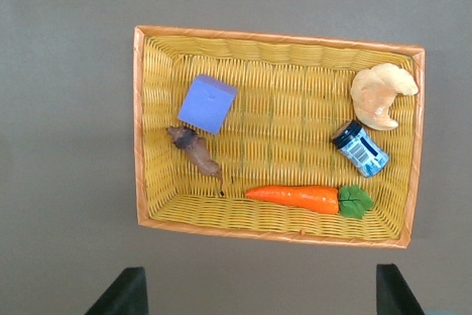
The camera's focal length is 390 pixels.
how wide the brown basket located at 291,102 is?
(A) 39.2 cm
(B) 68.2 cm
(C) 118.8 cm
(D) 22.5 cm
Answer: (A) 39.2 cm
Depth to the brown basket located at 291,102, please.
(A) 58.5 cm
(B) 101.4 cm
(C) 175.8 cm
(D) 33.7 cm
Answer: (A) 58.5 cm
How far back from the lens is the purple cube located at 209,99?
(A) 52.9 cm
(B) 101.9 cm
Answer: (A) 52.9 cm
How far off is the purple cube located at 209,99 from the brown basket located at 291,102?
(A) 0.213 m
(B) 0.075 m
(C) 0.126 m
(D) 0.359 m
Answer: (C) 0.126 m
